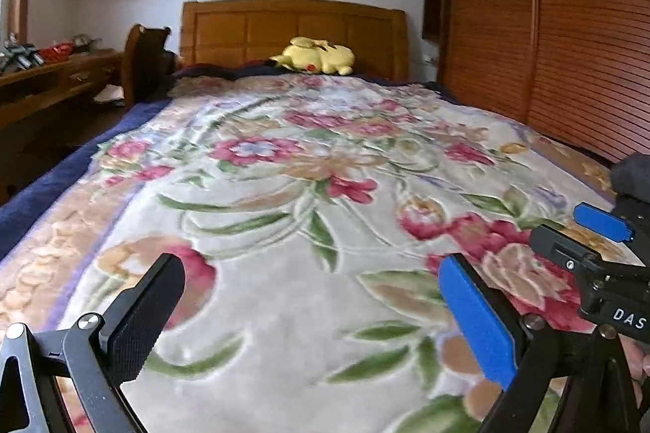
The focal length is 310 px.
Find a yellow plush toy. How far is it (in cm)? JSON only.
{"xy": [306, 54], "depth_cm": 155.2}
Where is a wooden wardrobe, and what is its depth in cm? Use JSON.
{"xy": [556, 32], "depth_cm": 76.8}
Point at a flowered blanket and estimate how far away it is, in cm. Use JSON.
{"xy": [311, 205], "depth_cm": 46.4}
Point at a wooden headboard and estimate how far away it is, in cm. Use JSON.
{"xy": [220, 32], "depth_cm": 161.3}
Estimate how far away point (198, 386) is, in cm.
18.8
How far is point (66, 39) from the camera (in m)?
1.356
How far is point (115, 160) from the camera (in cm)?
57.8
